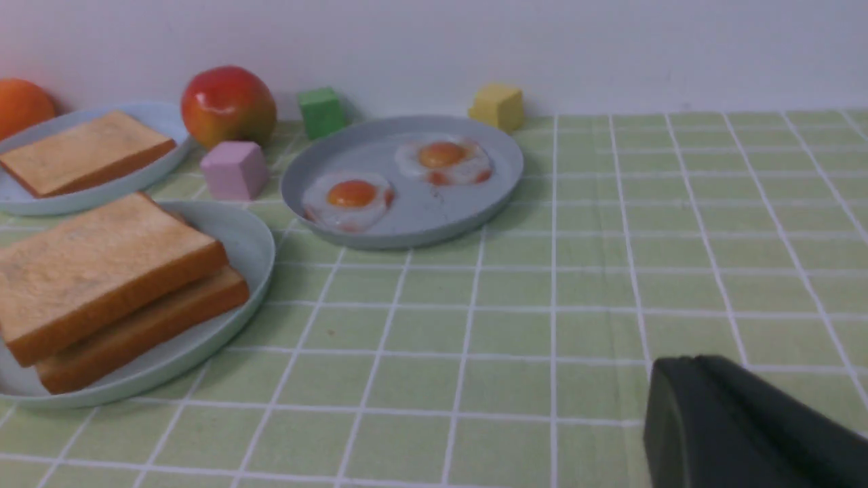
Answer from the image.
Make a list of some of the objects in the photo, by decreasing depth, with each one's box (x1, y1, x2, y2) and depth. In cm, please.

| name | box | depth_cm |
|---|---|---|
| gray plate | [0, 102, 195, 216] | 60.6 |
| orange fruit | [0, 78, 56, 140] | 59.4 |
| green cube | [297, 87, 347, 140] | 56.0 |
| toast bread slice | [0, 110, 176, 199] | 55.1 |
| yellow cube | [468, 83, 524, 133] | 52.4 |
| red apple | [181, 66, 277, 149] | 50.7 |
| fried egg | [395, 136, 492, 186] | 49.8 |
| pink cube | [200, 141, 269, 201] | 47.3 |
| fried egg | [302, 171, 395, 233] | 45.9 |
| gray plate | [280, 116, 524, 249] | 44.7 |
| gray plate | [0, 202, 275, 409] | 42.9 |
| toast bread slice | [0, 192, 229, 367] | 34.3 |
| toast bread slice | [35, 266, 250, 394] | 33.3 |

